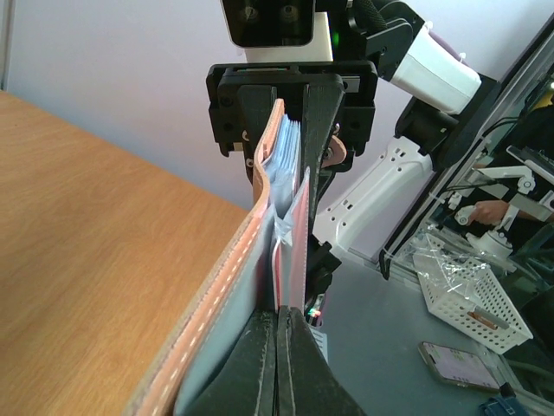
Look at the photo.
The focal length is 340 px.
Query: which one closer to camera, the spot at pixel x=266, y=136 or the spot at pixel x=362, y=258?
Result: spot at pixel x=266, y=136
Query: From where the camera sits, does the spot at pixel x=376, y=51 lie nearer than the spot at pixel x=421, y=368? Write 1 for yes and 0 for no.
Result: 1
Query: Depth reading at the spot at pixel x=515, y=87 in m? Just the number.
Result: 0.644
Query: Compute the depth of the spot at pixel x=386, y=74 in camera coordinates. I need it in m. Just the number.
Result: 0.304
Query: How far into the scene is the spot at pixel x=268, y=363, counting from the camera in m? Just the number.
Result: 0.066
